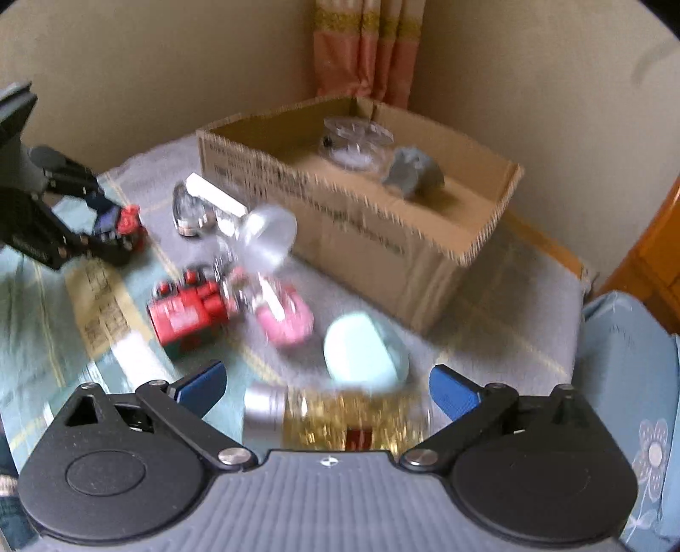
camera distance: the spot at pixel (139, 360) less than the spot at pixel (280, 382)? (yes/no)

yes

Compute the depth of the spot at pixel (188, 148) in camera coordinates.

That's 37.3 cm.

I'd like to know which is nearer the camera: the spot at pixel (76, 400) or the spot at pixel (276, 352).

The spot at pixel (76, 400).

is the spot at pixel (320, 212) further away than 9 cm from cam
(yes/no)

yes

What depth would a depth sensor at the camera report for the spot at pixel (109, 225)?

The depth is 21.7 cm.

